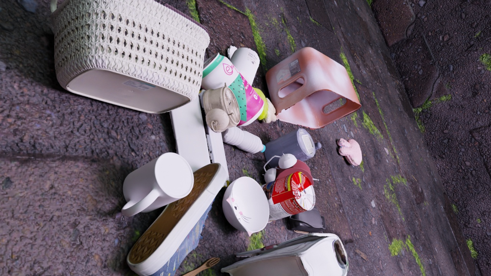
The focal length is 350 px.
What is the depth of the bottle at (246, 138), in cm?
81.9
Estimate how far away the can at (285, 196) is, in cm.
78.4
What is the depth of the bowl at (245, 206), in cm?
72.4
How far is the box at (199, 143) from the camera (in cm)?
70.7
